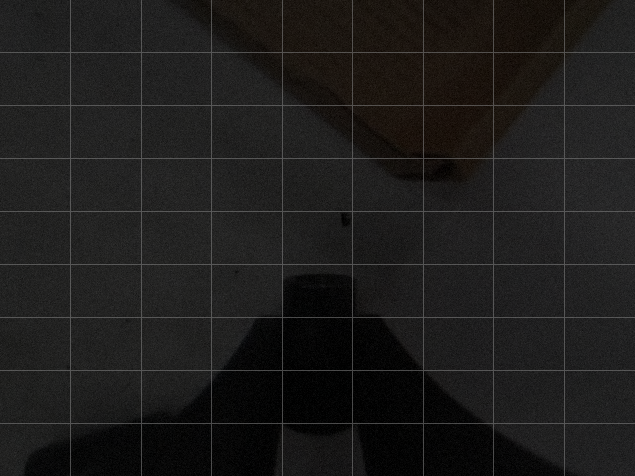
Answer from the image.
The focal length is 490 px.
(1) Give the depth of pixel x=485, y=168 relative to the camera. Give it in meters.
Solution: approximately 0.146 m
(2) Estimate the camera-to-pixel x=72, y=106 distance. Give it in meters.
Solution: approximately 0.132 m
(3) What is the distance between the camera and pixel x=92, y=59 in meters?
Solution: approximately 0.132 m
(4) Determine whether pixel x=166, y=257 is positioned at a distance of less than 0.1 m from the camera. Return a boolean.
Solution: false
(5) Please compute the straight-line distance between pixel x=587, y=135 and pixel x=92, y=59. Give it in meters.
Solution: approximately 0.145 m
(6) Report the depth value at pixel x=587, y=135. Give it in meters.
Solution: approximately 0.149 m
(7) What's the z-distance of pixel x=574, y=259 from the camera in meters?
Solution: approximately 0.150 m
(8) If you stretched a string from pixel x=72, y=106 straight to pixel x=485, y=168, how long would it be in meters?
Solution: approximately 0.118 m
